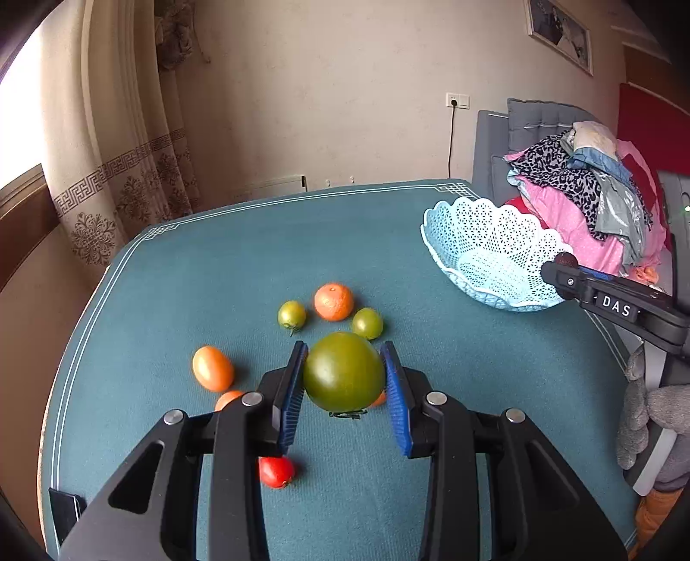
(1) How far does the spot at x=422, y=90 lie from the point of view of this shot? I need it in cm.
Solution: It's 117.6 cm away.
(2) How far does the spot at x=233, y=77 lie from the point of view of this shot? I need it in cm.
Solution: It's 93.6 cm away.
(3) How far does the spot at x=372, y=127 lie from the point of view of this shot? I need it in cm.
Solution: It's 128.1 cm away.
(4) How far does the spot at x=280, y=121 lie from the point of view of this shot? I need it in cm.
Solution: It's 115.8 cm away.
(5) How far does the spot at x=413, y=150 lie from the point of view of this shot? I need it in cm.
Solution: It's 141.1 cm away.
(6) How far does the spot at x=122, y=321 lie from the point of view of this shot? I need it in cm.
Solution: It's 27.1 cm away.
